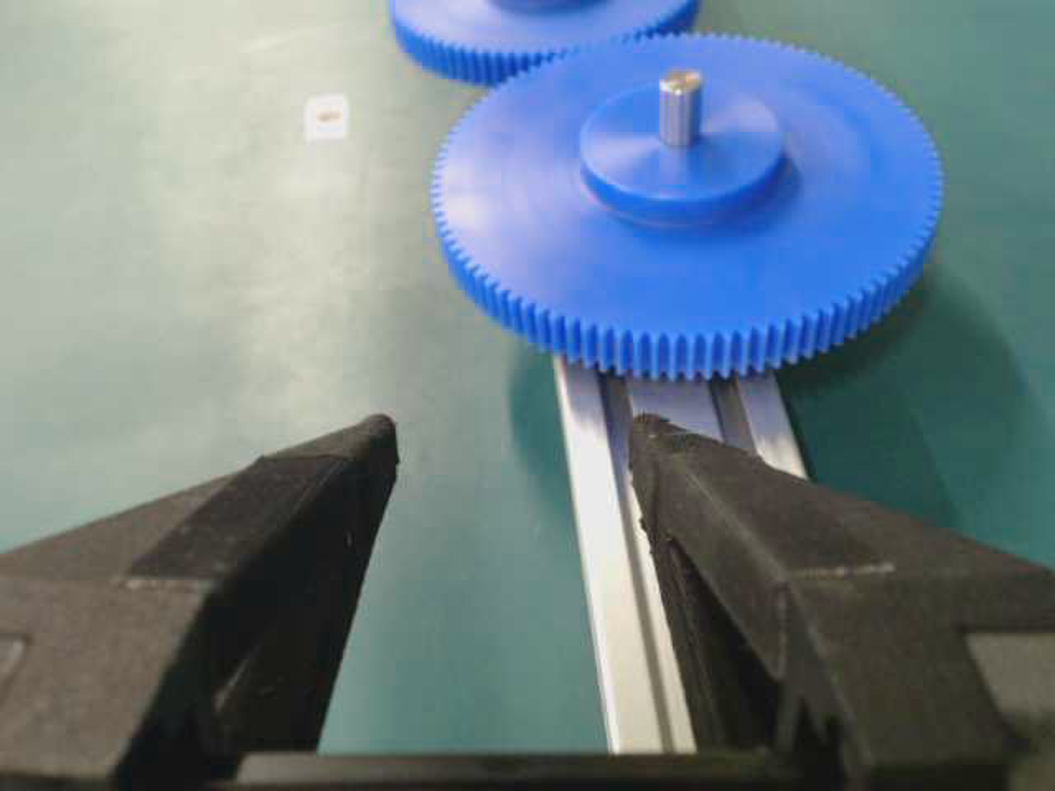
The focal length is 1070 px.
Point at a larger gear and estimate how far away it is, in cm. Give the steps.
Pixel: (742, 251)
Edge pixels: (434, 206), (940, 206)
Size in pixels = 940 - 434 = 506 px
Physical size ≈ 14.6 cm
Distance = focal length * physical size / size in pixels = 1070 * 14.6 / 506 = 30.9 cm
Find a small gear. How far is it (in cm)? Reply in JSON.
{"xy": [478, 42], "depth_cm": 38.5}
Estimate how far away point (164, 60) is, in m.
0.508
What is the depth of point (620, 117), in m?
0.329
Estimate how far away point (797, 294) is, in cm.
28.5
